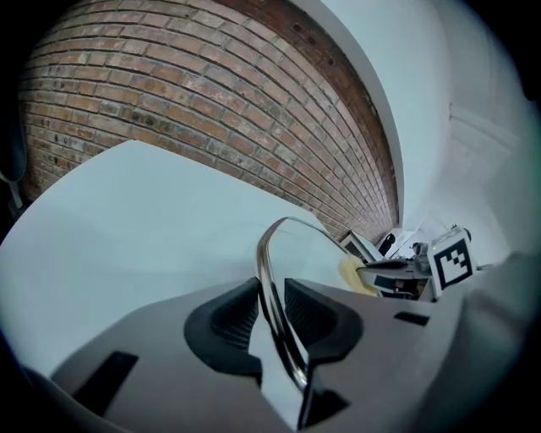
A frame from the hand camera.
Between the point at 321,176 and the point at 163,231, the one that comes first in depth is the point at 163,231.
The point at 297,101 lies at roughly 40.4 centimeters from the camera.
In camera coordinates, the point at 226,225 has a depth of 22.9 centimeters.
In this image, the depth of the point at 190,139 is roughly 38.6 centimeters.
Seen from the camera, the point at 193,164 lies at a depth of 33.3 centimeters.
